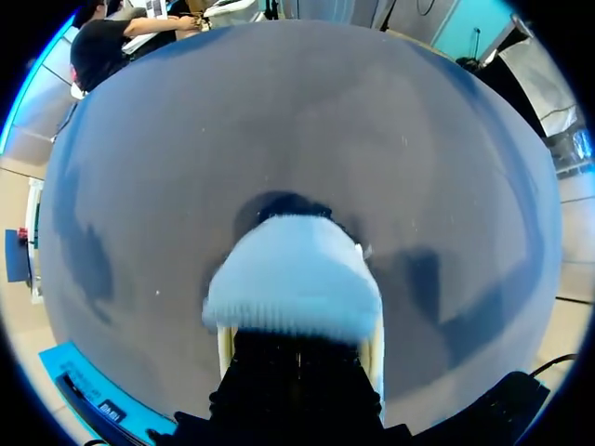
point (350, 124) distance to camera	15.8 cm.
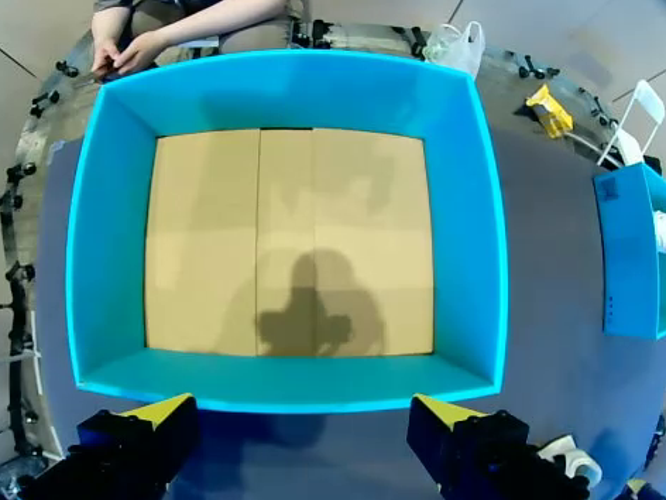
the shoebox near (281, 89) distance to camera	27.6 cm.
